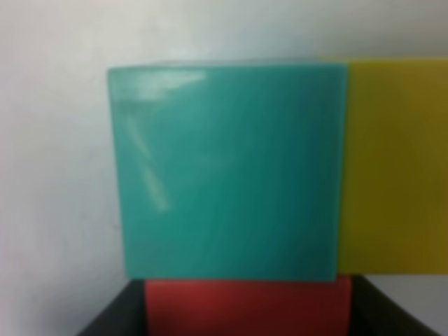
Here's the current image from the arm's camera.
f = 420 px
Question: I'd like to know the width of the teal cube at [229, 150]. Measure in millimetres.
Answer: roughly 44 mm

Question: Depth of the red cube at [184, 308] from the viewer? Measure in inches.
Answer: I'd say 3.7 in.

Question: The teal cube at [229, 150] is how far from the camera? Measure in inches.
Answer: Maybe 3.2 in.

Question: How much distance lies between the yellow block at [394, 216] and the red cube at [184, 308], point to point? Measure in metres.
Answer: I'd say 0.049 m.

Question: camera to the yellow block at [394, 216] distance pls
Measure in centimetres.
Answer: The camera is 8.7 cm from the yellow block at [394, 216].

